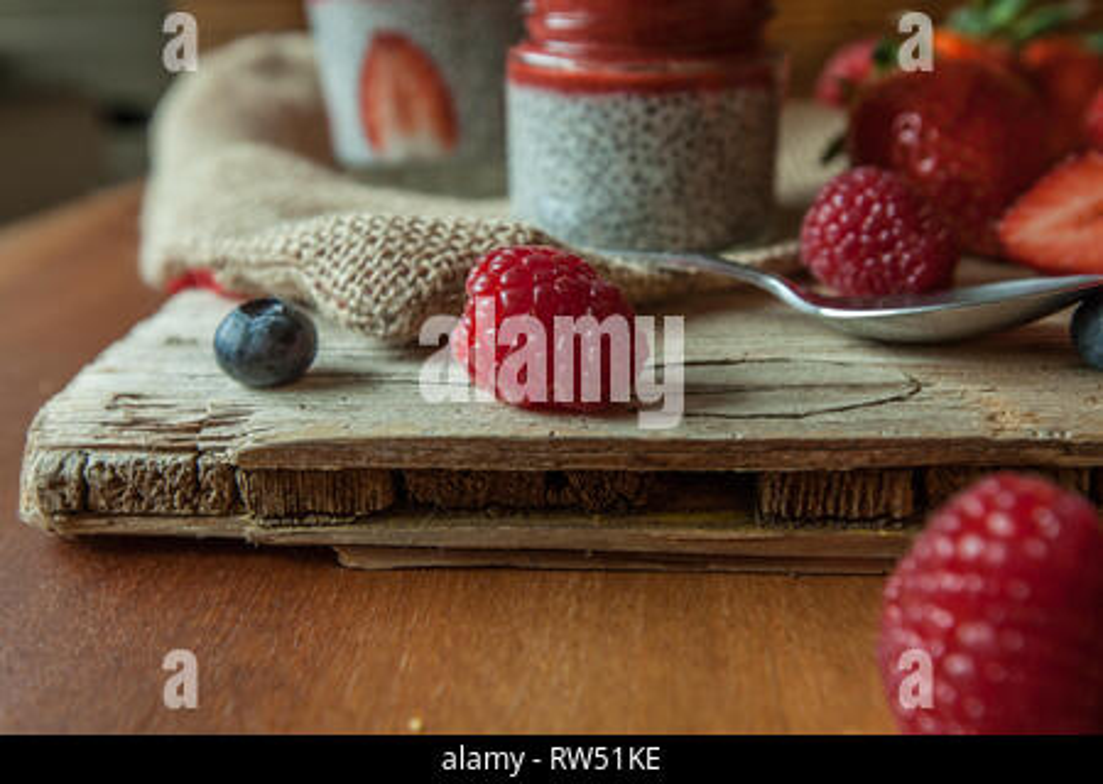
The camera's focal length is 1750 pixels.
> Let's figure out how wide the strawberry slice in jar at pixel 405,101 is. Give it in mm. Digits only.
18
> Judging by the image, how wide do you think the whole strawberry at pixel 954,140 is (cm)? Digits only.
3.2
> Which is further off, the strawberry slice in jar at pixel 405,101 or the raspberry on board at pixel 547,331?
strawberry slice in jar
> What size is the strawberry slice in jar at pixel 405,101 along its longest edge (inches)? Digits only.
1.0
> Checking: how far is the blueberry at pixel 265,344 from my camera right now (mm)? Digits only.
240
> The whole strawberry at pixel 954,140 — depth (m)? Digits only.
0.297
